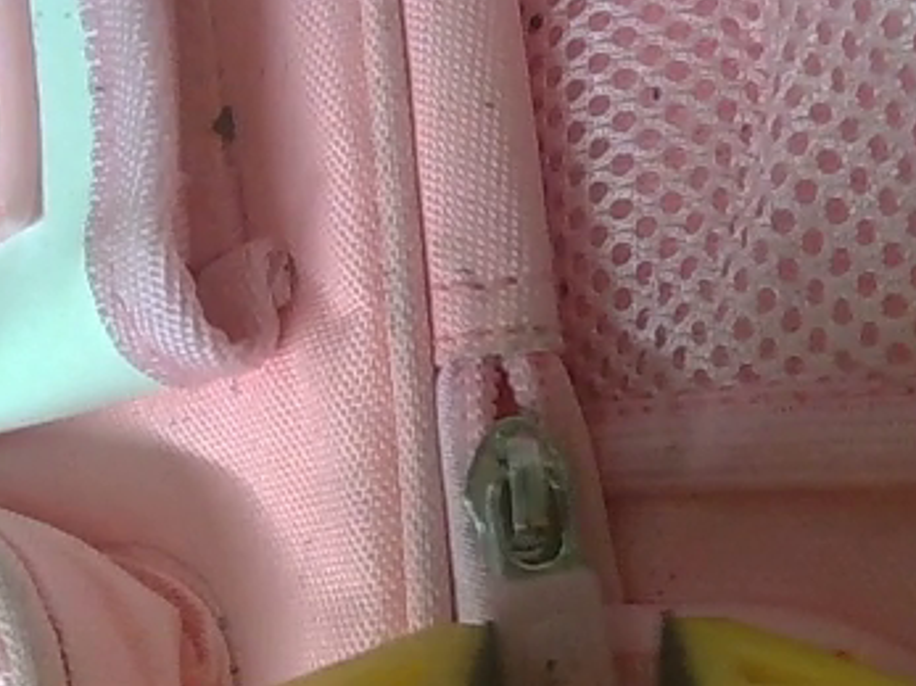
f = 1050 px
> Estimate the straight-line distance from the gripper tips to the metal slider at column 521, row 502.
1.7 cm.
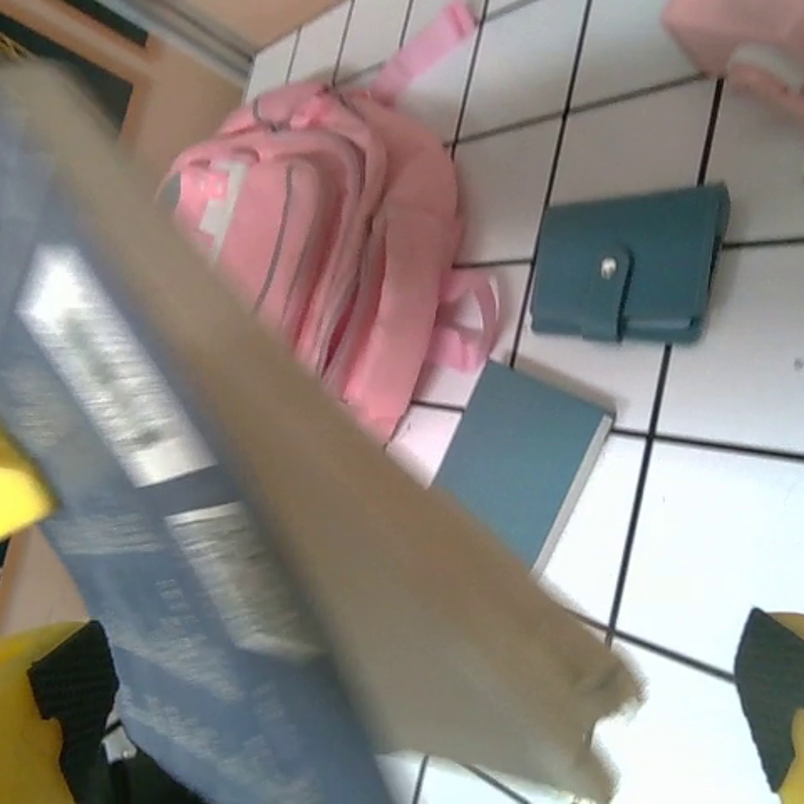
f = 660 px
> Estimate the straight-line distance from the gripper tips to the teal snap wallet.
29.5 cm.
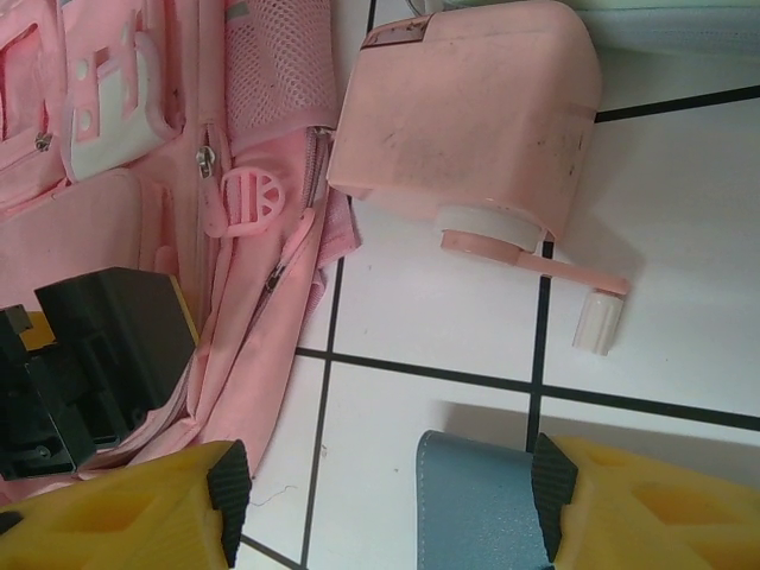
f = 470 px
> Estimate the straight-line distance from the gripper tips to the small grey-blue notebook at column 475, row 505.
8.0 cm.
